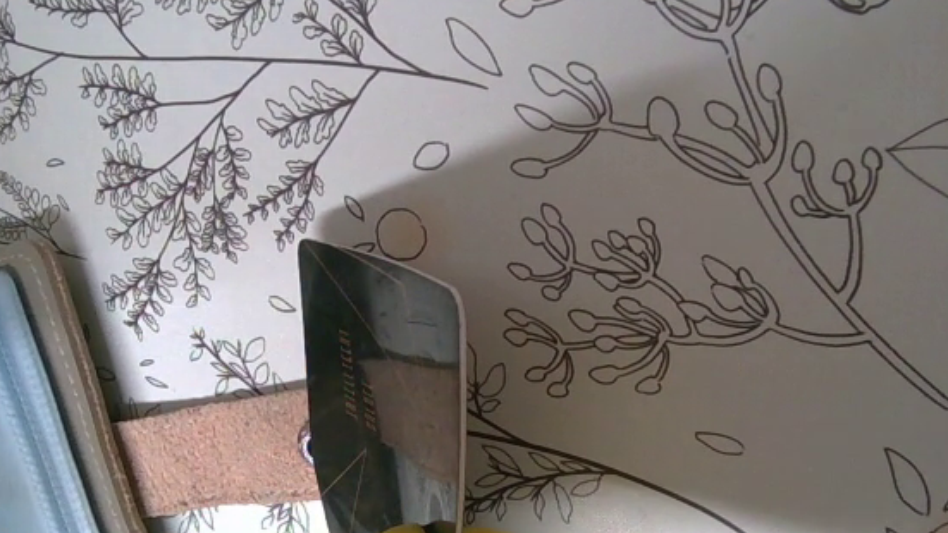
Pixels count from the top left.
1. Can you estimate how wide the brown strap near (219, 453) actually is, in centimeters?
Somewhere near 2.1 centimeters.
